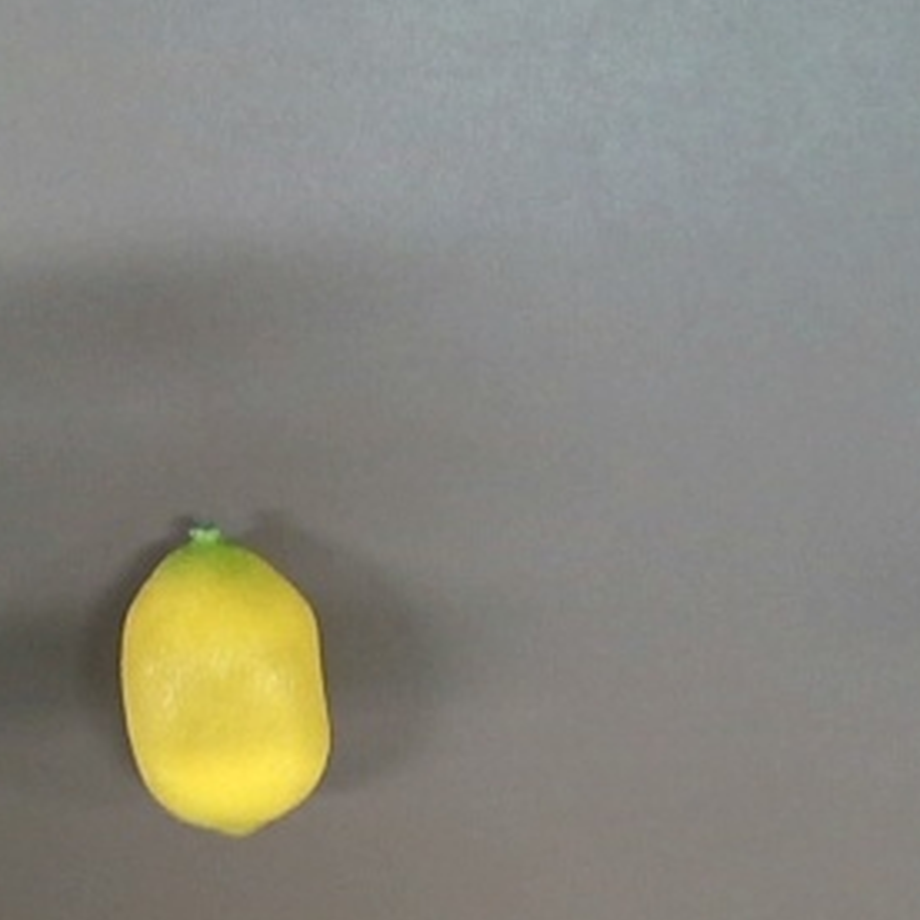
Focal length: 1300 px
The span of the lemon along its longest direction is 9.3 centimetres.
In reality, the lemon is 5.7 centimetres wide.
